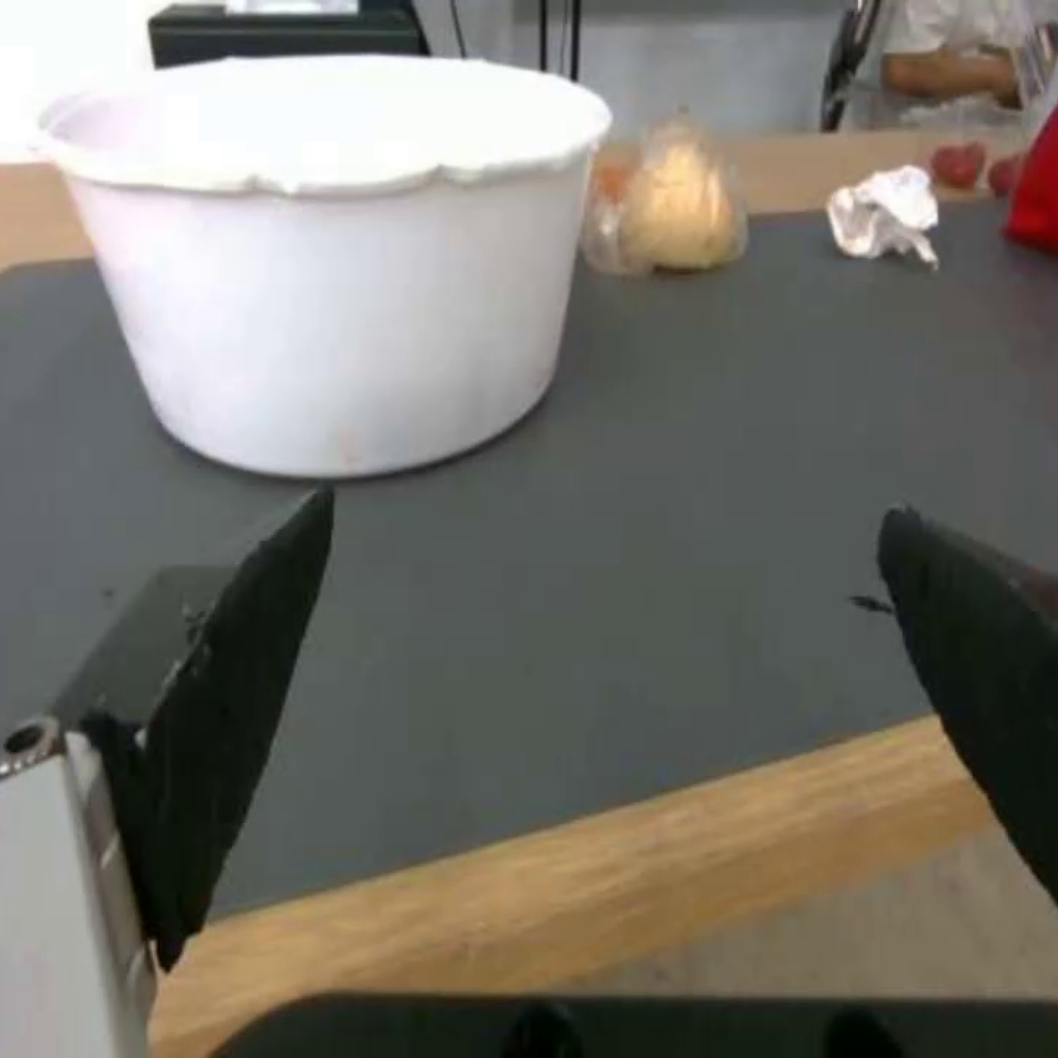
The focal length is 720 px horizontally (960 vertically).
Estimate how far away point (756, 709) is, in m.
0.206
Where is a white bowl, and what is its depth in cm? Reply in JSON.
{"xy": [328, 249], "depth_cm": 22.5}
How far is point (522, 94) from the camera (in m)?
0.365
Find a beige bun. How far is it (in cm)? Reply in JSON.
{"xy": [675, 200], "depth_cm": 44.1}
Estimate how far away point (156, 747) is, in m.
0.079
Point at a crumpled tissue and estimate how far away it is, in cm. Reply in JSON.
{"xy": [886, 213], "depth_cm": 47.3}
